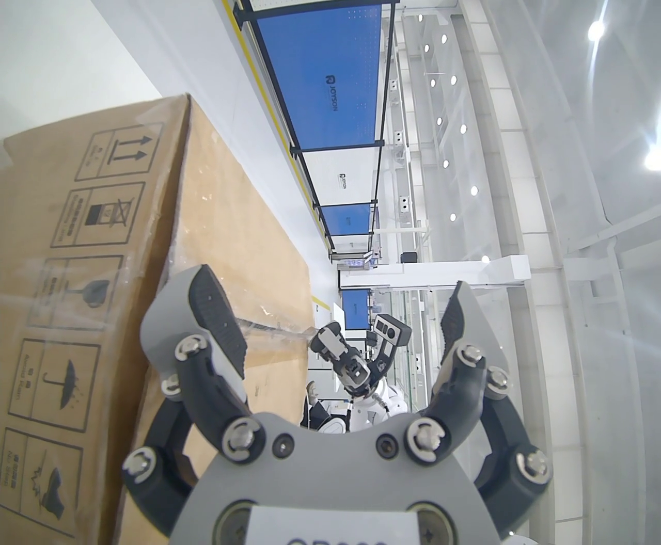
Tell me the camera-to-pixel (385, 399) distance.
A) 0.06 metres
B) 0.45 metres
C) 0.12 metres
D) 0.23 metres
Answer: B
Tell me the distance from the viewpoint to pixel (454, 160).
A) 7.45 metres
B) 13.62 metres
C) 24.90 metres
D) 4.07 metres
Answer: A
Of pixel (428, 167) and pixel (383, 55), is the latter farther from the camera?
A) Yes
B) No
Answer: B
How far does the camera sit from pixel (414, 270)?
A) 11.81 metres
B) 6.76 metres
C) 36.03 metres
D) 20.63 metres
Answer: B
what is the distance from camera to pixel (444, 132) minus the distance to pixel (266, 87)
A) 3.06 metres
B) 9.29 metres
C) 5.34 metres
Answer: C
